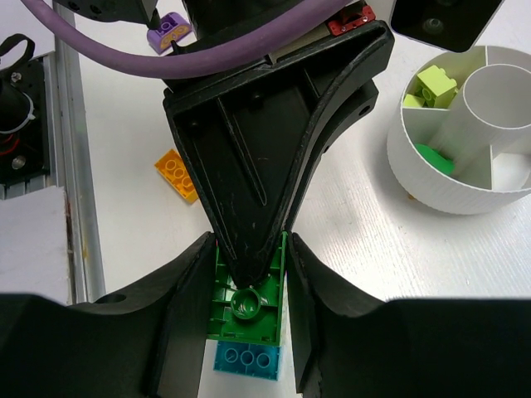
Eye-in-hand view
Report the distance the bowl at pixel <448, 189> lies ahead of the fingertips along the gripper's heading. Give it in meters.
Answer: 0.108 meters.
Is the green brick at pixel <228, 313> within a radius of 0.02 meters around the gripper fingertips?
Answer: No.
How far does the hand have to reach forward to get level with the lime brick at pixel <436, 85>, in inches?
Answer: 7.8 inches.
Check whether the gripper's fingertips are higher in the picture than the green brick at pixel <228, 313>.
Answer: Yes.
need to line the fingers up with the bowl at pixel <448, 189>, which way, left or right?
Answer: Right.
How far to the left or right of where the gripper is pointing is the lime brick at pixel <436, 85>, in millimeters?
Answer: Right: 165 millimeters.
